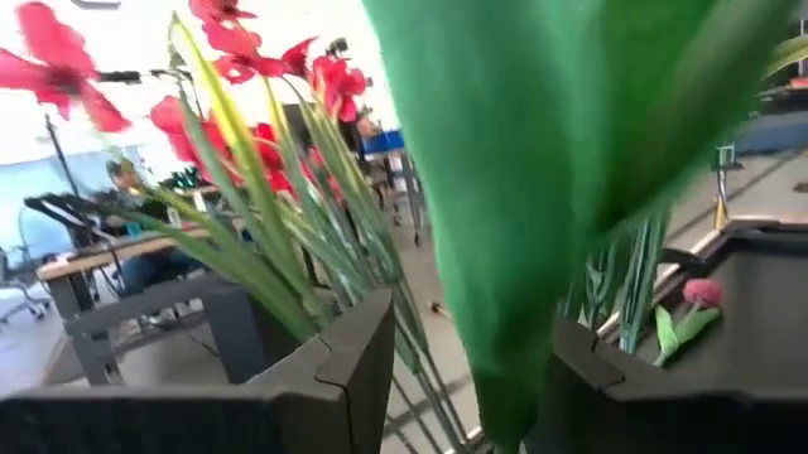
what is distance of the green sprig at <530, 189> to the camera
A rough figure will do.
56mm
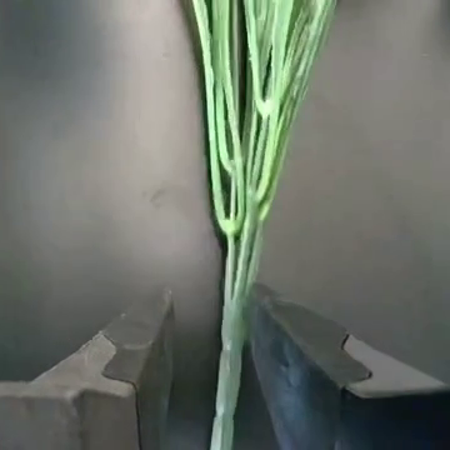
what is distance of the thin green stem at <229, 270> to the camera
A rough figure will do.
118mm
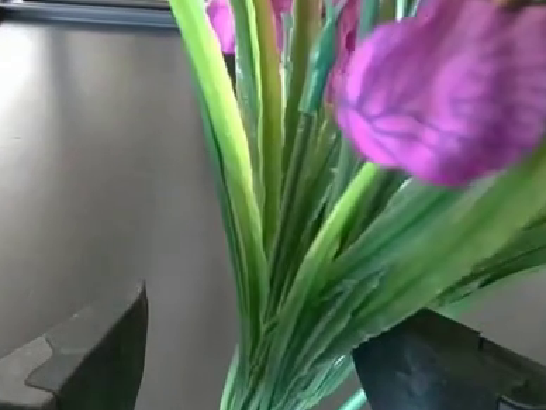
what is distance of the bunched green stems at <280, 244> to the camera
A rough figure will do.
88mm
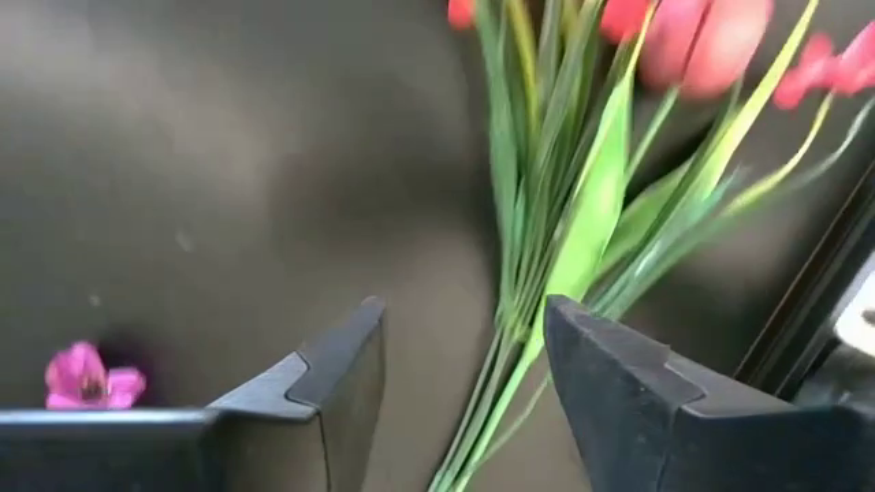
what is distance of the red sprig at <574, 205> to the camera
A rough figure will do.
165mm
